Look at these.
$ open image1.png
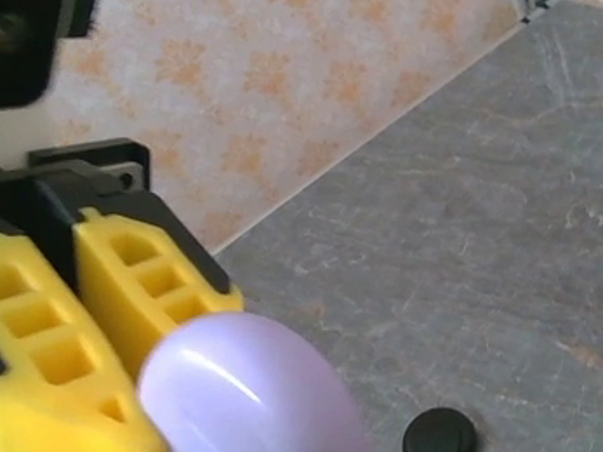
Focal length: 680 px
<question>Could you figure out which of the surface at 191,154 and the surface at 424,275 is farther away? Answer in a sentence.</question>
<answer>The surface at 191,154 lies farther out.</answer>
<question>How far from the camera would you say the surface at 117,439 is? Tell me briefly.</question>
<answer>About 4.9 inches from the camera.</answer>
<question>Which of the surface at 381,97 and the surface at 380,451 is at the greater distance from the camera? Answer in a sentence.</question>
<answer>I think the surface at 381,97.</answer>
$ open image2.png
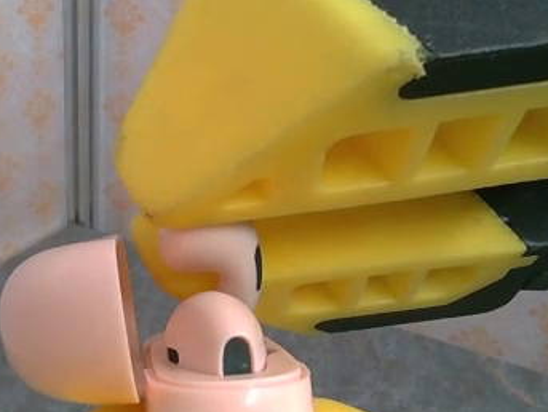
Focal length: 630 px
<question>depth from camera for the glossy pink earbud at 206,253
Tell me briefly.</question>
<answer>Looks like 3.3 inches.</answer>
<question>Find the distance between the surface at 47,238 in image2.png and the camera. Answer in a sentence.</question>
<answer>The surface at 47,238 in image2.png sits about 32.1 inches away.</answer>
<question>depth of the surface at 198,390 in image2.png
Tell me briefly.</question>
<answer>About 2.6 inches from the camera.</answer>
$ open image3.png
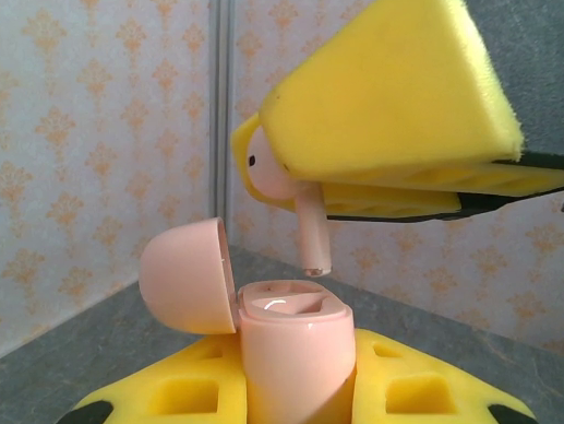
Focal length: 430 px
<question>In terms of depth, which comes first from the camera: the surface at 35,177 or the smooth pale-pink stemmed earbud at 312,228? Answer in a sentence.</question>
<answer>The smooth pale-pink stemmed earbud at 312,228 is nearer.</answer>
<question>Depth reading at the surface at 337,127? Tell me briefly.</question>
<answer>About 2.7 inches.</answer>
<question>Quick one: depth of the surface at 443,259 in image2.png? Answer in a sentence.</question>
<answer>It's about 4.0 inches away.</answer>
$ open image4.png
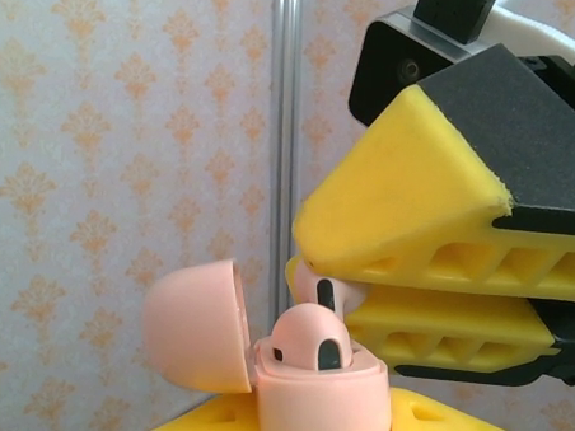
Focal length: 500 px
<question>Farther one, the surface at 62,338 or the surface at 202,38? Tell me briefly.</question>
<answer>Farther: the surface at 202,38</answer>
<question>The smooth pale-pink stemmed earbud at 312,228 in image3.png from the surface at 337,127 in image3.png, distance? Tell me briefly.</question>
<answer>About 0.9 inches.</answer>
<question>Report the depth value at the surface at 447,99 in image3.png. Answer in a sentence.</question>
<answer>It's roughly 2.5 inches from the lens.</answer>
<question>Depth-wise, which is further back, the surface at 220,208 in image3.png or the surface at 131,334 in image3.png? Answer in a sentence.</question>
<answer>That would be the surface at 220,208 in image3.png.</answer>
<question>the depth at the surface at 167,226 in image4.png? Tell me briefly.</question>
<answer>Roughly 27.5 inches from the viewpoint.</answer>
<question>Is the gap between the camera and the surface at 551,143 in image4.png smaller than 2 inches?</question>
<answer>No</answer>
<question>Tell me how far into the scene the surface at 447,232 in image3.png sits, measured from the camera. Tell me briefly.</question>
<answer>Roughly 28.8 inches.</answer>
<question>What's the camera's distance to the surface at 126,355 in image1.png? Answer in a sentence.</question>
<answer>It's roughly 6.2 inches from the lens.</answer>
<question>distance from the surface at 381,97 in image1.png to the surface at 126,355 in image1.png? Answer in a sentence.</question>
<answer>It comes to 28.1 inches.</answer>
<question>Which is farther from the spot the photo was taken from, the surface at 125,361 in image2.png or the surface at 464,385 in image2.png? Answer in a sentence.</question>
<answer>The surface at 464,385 in image2.png is the farther one.</answer>
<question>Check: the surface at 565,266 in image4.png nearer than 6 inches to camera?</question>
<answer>Yes</answer>
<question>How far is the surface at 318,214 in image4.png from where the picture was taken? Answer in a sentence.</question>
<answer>That's 3.9 inches.</answer>
